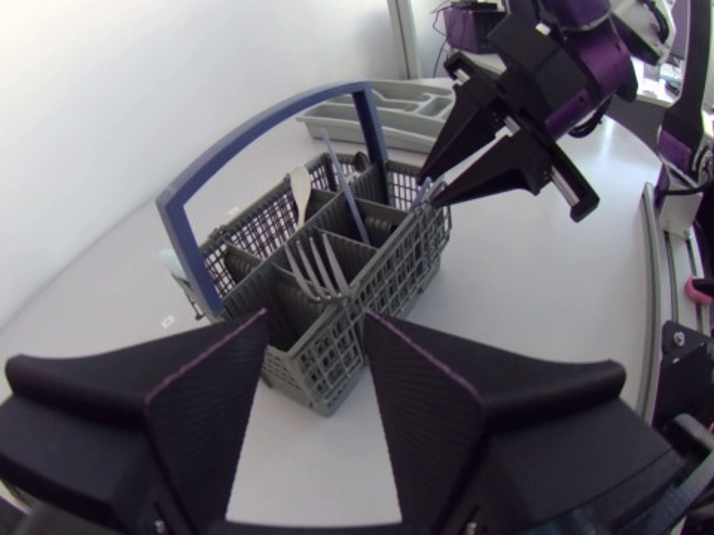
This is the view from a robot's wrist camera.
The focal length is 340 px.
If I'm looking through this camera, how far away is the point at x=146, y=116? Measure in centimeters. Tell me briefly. The range from the camera to the point at x=146, y=116 is 56.9 centimeters.
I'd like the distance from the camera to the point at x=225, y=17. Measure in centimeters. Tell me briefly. The point at x=225, y=17 is at a depth of 61.6 centimeters.
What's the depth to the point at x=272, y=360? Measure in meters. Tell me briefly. The z-distance from the camera to the point at x=272, y=360 is 0.225 meters.
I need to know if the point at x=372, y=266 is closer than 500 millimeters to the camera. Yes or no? Yes.
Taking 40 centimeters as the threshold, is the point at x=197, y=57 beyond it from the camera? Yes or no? Yes.
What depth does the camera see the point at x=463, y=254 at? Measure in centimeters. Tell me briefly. Along the camera's viewing axis, the point at x=463, y=254 is 38.5 centimeters out.
